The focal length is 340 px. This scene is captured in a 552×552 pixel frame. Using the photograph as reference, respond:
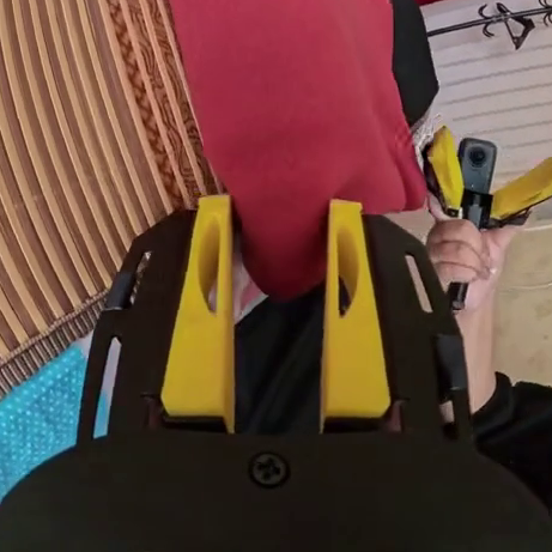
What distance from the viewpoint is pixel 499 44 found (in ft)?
6.598

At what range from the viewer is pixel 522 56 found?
6.511ft

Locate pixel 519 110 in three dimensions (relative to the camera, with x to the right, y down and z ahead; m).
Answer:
(2.204, -1.373, 2.287)

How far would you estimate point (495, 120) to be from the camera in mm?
2449

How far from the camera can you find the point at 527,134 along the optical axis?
2374mm

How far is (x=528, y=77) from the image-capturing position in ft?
6.777

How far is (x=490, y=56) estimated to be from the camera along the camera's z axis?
2121 mm

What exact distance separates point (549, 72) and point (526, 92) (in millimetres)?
292

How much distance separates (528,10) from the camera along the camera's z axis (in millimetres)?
1660

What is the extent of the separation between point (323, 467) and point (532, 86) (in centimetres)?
343.1

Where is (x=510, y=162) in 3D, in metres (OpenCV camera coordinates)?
(2.239, -0.979, 2.599)

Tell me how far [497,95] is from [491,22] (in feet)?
2.207

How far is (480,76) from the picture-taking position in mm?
2264

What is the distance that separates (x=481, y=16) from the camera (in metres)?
1.882

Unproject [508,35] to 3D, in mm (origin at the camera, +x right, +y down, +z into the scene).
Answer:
(1959, -1884, 1889)
